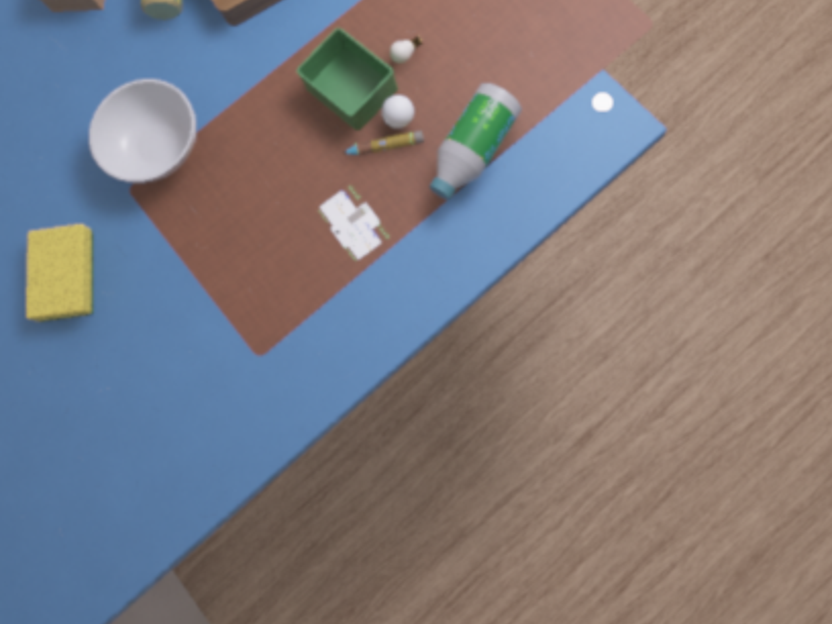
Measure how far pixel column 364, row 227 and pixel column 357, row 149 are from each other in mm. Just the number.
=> 99
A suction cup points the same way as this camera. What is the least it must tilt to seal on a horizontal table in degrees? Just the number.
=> 12
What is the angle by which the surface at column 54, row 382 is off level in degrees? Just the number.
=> 0
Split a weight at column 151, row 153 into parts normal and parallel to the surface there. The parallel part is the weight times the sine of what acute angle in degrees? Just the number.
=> 1
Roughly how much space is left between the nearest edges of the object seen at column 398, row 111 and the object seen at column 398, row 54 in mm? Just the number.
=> 53
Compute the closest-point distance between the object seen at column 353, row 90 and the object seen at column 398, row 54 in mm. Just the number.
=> 21
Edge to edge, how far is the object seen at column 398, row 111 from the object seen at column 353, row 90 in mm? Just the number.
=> 8
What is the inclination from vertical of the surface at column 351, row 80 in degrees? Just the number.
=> 90
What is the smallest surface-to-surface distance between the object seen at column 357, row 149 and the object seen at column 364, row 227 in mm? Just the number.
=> 39
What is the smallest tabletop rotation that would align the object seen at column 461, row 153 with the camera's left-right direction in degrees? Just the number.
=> 57
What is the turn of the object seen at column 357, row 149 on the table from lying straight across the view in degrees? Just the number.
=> 10
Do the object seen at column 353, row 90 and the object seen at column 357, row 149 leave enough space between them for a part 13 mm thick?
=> yes
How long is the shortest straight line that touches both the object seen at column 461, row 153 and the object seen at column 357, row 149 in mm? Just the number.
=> 33
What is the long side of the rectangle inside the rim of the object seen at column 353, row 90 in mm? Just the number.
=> 94
